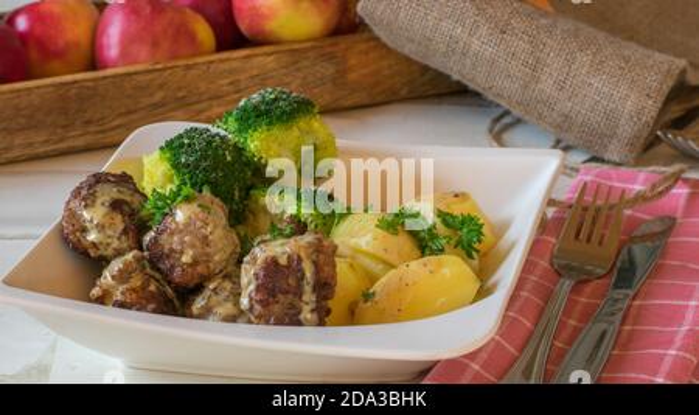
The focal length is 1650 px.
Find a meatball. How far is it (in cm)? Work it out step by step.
Position in the image: (193, 243)
Edges: (162, 272), (227, 210)
Apparent span = sqrt((227 - 162)^2 + (272 - 210)^2) = 90 px
Physical span: about 4.3 cm
Depth = focal length * physical span / apparent span = 1650 * 4.3 / 90 = 78.8 cm
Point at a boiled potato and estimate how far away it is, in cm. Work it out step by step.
Position in the image: (420, 291)
Edges: (354, 314), (474, 274)
Apparent span = sqrt((474 - 354)^2 + (314 - 274)^2) = 126 px
Physical span: about 6.0 cm
Depth = focal length * physical span / apparent span = 1650 * 6.0 / 126 = 78.6 cm
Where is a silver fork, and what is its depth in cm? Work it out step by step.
Position in the image: (573, 268)
Edges: (521, 383), (611, 188)
Apparent span = sqrt((611 - 521)^2 + (383 - 188)^2) = 215 px
Physical span: about 11.6 cm
Depth = focal length * physical span / apparent span = 1650 * 11.6 / 215 = 89.0 cm
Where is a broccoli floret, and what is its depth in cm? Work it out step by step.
Position in the image: (278, 126)
Edges: (222, 117), (334, 137)
Apparent span = sqrt((334 - 222)^2 + (137 - 117)^2) = 114 px
Physical span: about 6.2 cm
Depth = focal length * physical span / apparent span = 1650 * 6.2 / 114 = 89.7 cm
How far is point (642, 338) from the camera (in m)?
0.824
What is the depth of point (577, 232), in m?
0.915
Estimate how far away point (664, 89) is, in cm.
107.6
